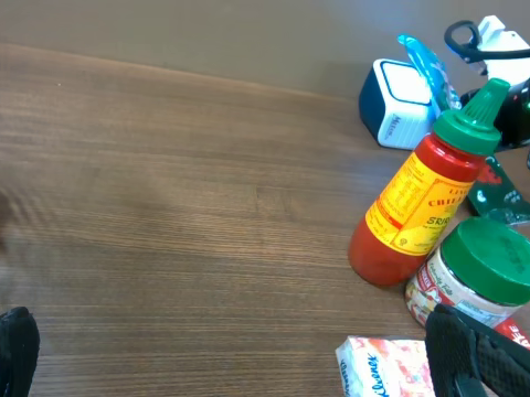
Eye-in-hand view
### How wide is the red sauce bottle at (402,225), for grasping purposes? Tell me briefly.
The red sauce bottle at (402,225) has a width of 0.048 m.

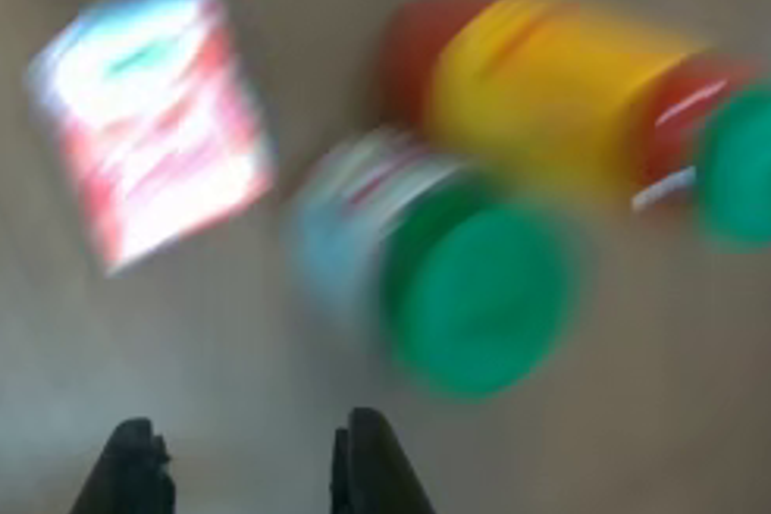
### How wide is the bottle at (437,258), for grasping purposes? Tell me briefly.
The bottle at (437,258) has a width of 0.061 m.

